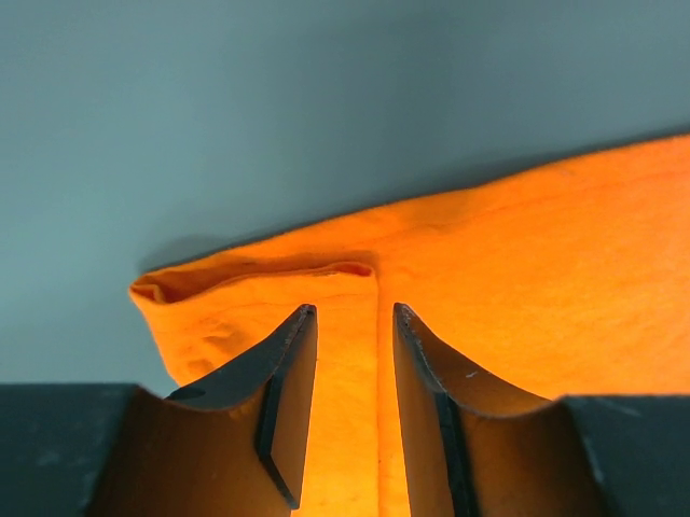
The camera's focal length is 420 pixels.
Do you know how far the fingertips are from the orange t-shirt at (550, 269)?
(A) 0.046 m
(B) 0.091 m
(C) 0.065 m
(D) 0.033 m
(B)
